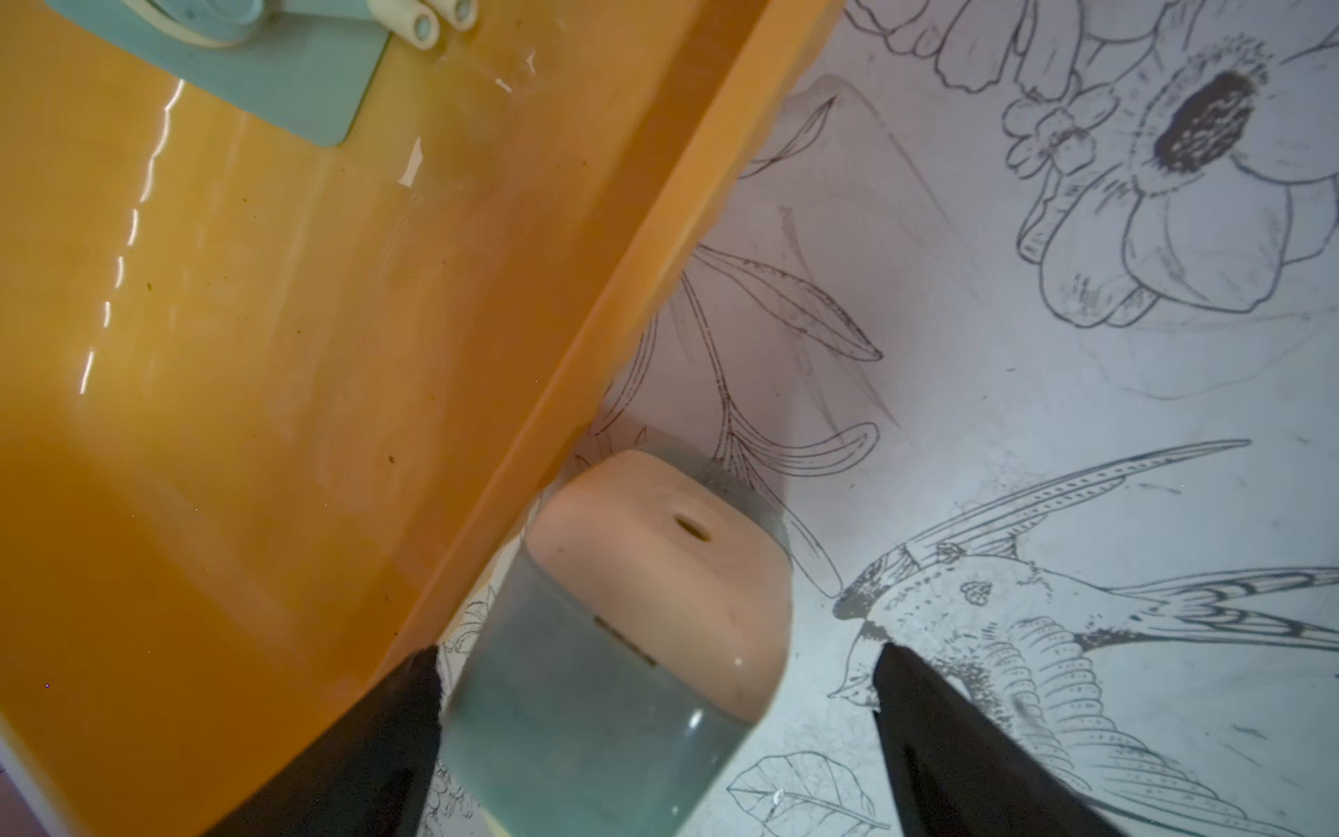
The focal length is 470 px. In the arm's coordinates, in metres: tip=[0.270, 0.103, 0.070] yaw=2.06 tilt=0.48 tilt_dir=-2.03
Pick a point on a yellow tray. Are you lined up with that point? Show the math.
Yellow tray: pixel (318, 344)
Where the gripper would land: (661, 679)
Offset right in the picture ~ -0.169 m
Offset up in the picture ~ 0.067 m
Picture right, in the arm's axes = (cos(yaw), sin(yaw)) = (cos(2.06), sin(2.06)) = (-0.470, 0.883)
Picture up, in the arm's axes = (-sin(yaw), cos(yaw)) = (-0.883, -0.470)
Move = offset right * picture right + offset up * picture up = -0.169 * (-0.470, 0.883) + 0.067 * (-0.883, -0.470) = (0.020, -0.181) m
Target = tip + move = (0.270, 0.103) + (0.020, -0.181) = (0.290, -0.078) m
Distance to move = sqrt(0.020**2 + (-0.181)**2) = 0.182 m
Lined up (within 0.02 m)? 0.182 >= 0.02, so no
